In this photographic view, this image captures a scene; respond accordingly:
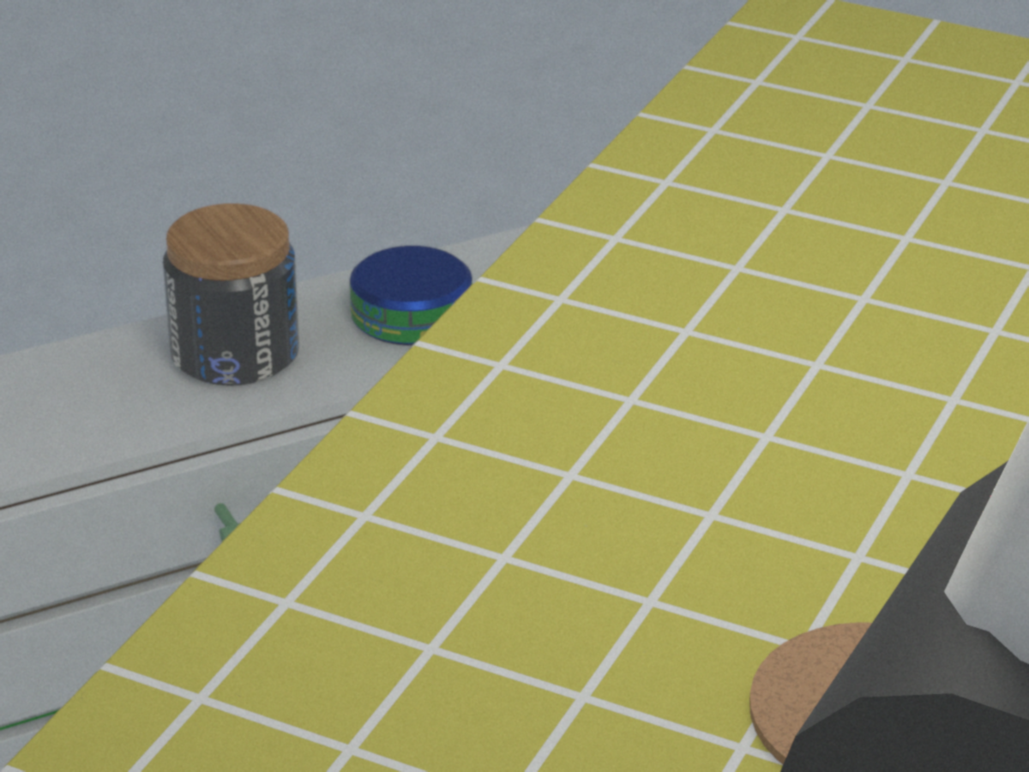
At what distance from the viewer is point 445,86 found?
303.1 centimetres

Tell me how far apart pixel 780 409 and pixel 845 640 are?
15.0cm

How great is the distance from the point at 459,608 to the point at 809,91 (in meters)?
0.44

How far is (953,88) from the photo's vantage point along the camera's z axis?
123.2 centimetres

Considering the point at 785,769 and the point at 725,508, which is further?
the point at 725,508

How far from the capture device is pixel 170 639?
2.847 feet

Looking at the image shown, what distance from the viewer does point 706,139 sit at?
3.887ft

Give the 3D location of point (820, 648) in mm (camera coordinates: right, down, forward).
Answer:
(106, 91, 860)

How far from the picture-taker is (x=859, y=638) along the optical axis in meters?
0.86

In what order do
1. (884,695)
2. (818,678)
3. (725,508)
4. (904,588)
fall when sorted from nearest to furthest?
(884,695) < (904,588) < (818,678) < (725,508)

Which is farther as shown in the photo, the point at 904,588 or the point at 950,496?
the point at 950,496

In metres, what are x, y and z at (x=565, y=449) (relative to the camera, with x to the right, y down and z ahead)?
(0.020, 0.025, 0.967)

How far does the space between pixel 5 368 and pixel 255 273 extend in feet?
0.64

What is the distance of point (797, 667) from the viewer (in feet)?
2.79

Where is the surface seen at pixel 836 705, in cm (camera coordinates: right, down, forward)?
(7.8, 7.7, 59.7)

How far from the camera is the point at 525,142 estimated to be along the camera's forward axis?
2.91 m

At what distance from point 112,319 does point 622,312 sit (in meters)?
1.59

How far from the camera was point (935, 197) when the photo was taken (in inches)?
44.82

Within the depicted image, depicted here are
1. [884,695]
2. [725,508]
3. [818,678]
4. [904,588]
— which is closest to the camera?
[884,695]

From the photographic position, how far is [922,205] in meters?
1.13

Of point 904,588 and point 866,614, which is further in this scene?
point 866,614
